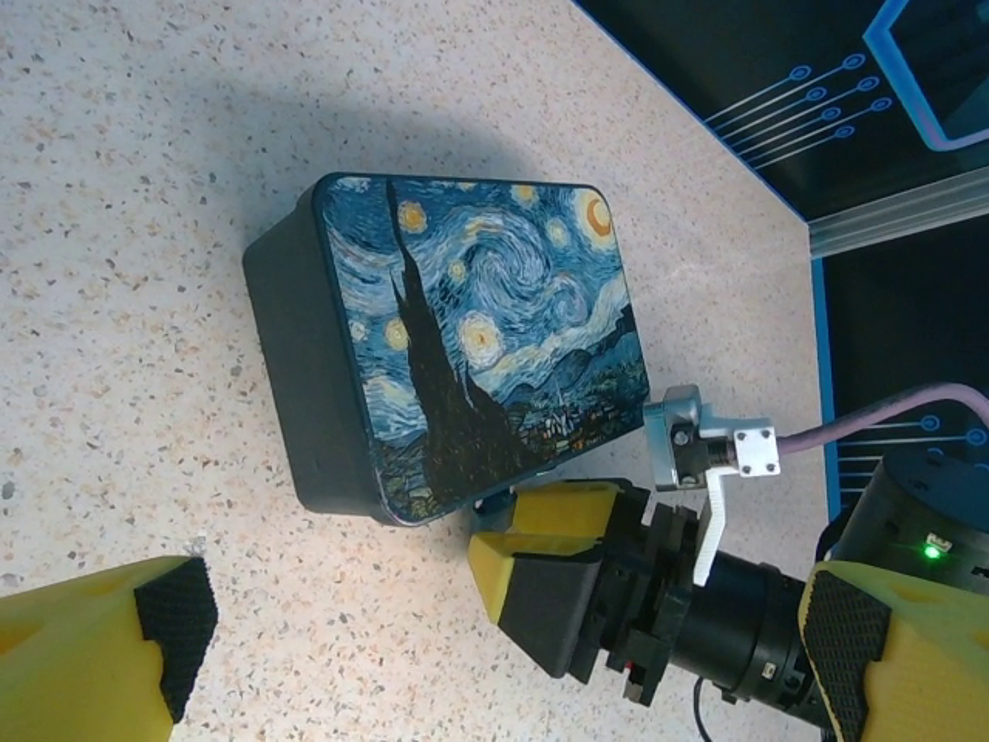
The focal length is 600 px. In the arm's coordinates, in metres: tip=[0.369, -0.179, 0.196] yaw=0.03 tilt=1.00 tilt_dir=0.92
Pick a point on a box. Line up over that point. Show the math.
Box: pixel (448, 333)
Spot straight below the gripper: (160, 545)
Error right in the picture ≈ 0.072 m
Error up in the picture ≈ 0.081 m
Picture right, in the arm's axes = (cos(yaw), sin(yaw)) = (cos(0.03), sin(0.03)) = (1.000, 0.030)
Picture up, in the arm's axes = (-sin(yaw), cos(yaw)) = (-0.030, 1.000)
Move = error right · picture right + error up · picture up = 0.072 · (1.000, 0.030) + 0.081 · (-0.030, 1.000) = (0.070, 0.083) m
Target = tip + move = (0.369, -0.179) + (0.070, 0.083) = (0.439, -0.096) m
Distance to move = √(0.070² + 0.083²) = 0.109 m
Lined up before the move (within 0.02 m)? 0.109 ≥ 0.02, so no
